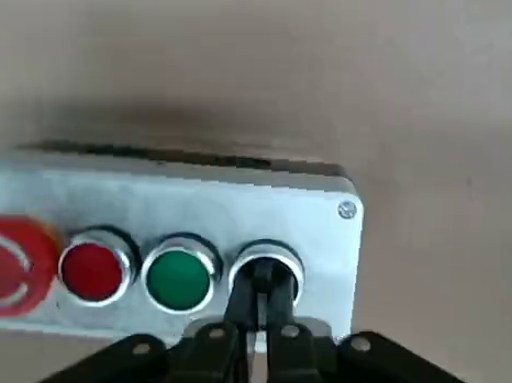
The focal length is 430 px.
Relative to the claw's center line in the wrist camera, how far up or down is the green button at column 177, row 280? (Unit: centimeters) Go 0.4cm up.
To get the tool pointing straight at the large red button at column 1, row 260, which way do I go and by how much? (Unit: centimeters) Move the gripper 9.5cm left and 1.3cm up.
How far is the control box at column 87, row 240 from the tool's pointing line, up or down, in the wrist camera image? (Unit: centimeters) Around 1.9cm up, I think.
